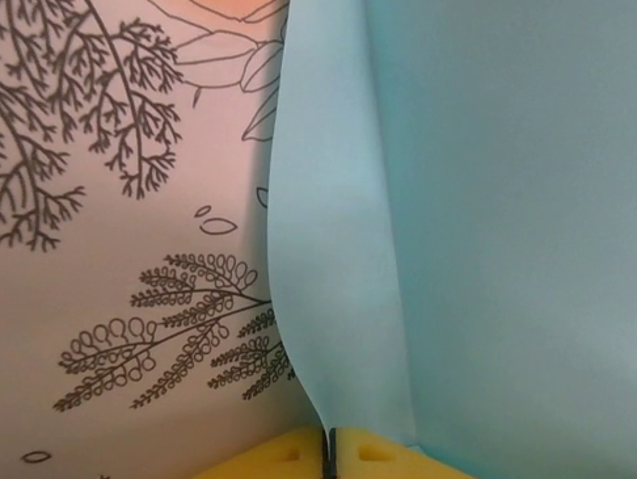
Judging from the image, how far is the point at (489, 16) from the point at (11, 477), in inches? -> Approx. 4 inches
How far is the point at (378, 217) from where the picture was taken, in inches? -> Approx. 4 inches
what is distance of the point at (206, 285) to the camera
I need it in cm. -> Approx. 8 centimetres
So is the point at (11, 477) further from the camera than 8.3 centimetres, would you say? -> No
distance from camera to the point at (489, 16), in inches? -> Approx. 3 inches
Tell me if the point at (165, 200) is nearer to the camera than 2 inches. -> No
